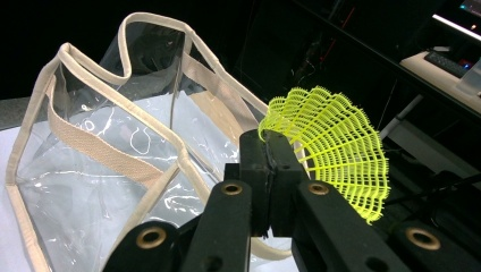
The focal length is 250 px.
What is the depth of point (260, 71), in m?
1.696
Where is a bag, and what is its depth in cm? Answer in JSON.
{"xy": [99, 127], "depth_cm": 39.9}
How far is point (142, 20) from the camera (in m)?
0.293
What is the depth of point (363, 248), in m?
0.050
